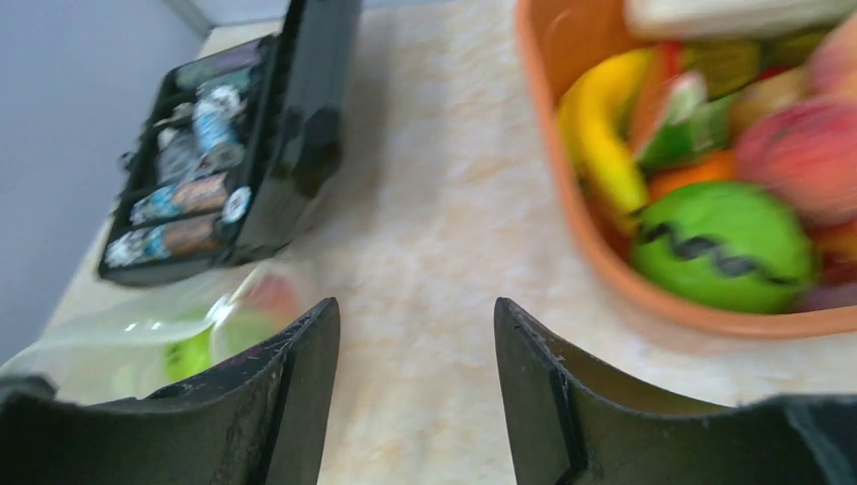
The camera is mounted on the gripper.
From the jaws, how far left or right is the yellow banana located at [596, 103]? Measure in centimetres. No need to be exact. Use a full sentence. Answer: The left-right offset of the yellow banana located at [596, 103] with respect to the end effector is 12cm right.
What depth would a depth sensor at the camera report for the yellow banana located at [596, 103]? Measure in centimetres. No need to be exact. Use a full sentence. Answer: Measured from the camera, the yellow banana located at [596, 103] is 31cm away.
